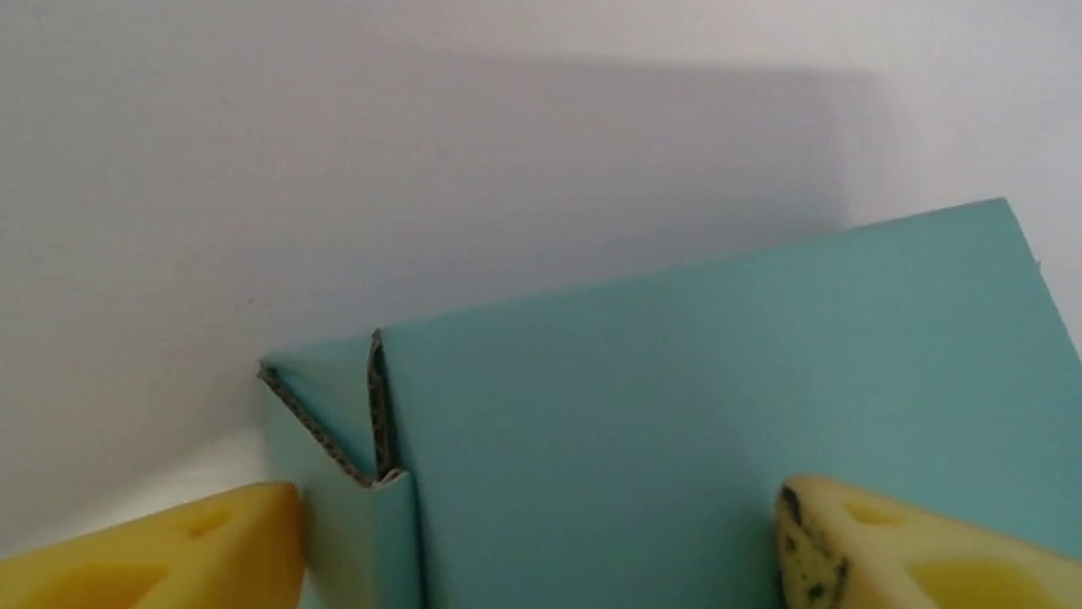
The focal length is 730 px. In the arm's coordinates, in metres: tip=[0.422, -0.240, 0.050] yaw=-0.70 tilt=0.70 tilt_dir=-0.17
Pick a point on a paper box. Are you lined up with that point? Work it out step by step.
Paper box: pixel (682, 434)
Going straight down, the gripper lands at: (541, 518)
Offset right in the picture ≈ 0.014 m
Offset up in the picture ≈ 0.012 m
Picture right, in the arm's axes = (cos(yaw), sin(yaw)) = (cos(-0.70), sin(-0.70)) = (0.765, -0.644)
Picture up, in the arm's axes = (-sin(yaw), cos(yaw)) = (0.644, 0.765)
Move = offset right * picture right + offset up * picture up = 0.014 * (0.765, -0.644) + 0.012 * (0.644, 0.765) = (0.018, 0.000) m
New position = tip + move = (0.422, -0.240) + (0.018, 0.000) = (0.440, -0.240) m
Length of the move = sqrt(0.018^2 + 0.000^2) = 0.018 m
Lined up (within 0.02 m)? 0.018 < 0.02, so yes
